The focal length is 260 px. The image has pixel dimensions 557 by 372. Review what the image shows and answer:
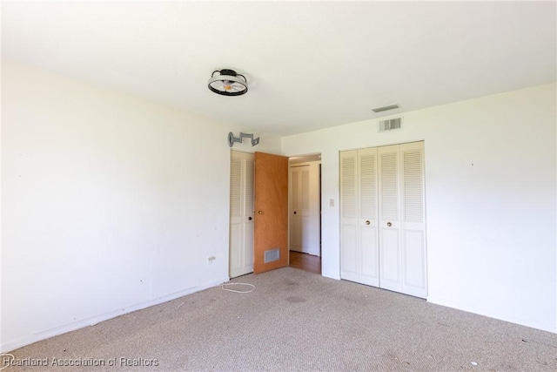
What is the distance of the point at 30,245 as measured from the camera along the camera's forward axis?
232cm

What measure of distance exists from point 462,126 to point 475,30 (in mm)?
1568

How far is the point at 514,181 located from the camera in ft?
9.07

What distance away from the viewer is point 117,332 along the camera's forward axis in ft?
8.23

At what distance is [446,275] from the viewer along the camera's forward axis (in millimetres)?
3156

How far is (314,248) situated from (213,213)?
3.03 m

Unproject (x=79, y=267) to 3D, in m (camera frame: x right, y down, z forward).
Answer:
(-1.99, 0.82, 2.59)

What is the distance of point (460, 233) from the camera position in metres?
3.07

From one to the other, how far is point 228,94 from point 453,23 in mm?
1882

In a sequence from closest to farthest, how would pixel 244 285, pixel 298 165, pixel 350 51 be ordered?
pixel 350 51, pixel 244 285, pixel 298 165

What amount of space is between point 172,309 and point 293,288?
5.29 feet

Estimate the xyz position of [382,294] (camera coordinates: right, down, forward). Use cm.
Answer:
(141, 147, 351)

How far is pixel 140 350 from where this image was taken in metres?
2.21

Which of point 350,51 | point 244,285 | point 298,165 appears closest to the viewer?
point 350,51

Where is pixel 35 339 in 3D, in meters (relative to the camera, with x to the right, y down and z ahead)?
(-2.18, 1.37, 2.32)

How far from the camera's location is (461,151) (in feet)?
10.2

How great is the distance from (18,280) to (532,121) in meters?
5.14

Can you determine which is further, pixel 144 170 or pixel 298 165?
pixel 298 165

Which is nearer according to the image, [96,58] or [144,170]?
[96,58]

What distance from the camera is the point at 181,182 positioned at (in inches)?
137

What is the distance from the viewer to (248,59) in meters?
2.20

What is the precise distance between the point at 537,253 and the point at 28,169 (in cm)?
496
